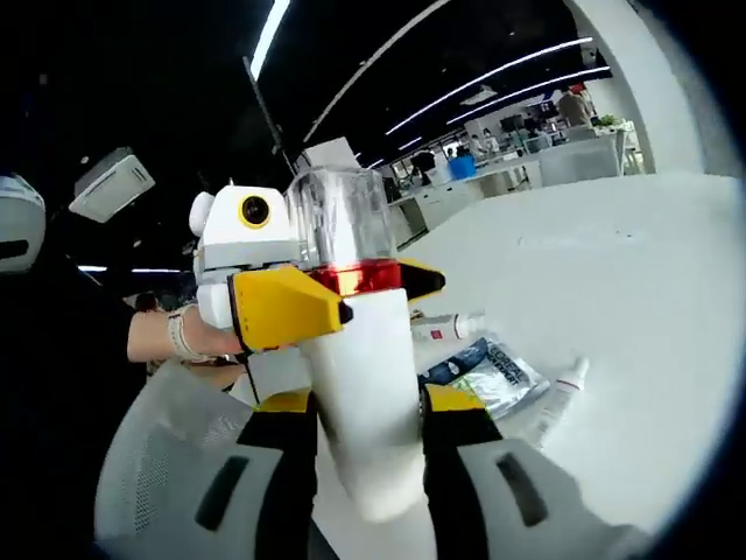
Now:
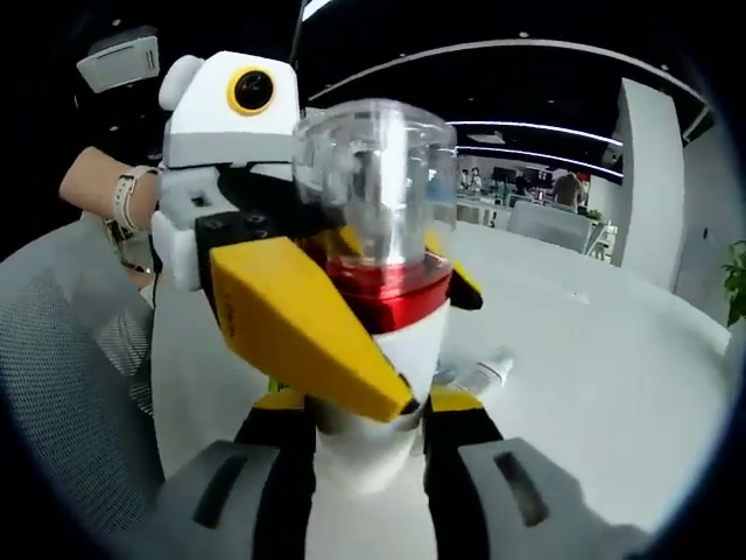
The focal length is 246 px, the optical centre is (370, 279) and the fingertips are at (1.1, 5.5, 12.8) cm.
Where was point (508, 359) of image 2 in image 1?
[583, 363]
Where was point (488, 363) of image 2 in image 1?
[565, 377]
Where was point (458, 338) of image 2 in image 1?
[536, 353]
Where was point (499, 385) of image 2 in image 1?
[578, 397]
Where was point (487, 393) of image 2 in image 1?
[567, 410]
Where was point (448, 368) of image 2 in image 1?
[536, 396]
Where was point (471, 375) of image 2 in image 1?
[553, 396]
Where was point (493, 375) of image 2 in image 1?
[571, 388]
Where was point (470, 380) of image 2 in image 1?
[552, 402]
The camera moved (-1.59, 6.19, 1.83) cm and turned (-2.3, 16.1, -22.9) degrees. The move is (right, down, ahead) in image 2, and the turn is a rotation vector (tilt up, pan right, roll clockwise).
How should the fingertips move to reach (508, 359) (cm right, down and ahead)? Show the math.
Same point in image 1: (583, 363)
Lens distortion: too large to triangulate
Depth ≈ 17.8 cm
Right of the camera ≈ 11.9 cm
Down from the camera ≈ 6.9 cm
Offset = (right, down, depth) − fingertips = (11.9, 6.9, 17.8) − (1.1, 5.5, 12.8) = (10.8, 1.4, 5.0) cm
Is that point where the fingertips would close? no
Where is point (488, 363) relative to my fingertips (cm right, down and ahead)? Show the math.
Same point in image 1: (565, 377)
Lens distortion: too large to triangulate
Depth ≈ 17.0 cm
Right of the camera ≈ 9.4 cm
Down from the camera ≈ 6.6 cm
Offset = (right, down, depth) − fingertips = (9.4, 6.6, 17.0) − (1.1, 5.5, 12.8) = (8.3, 1.1, 4.2) cm
Is that point where the fingertips would close? no
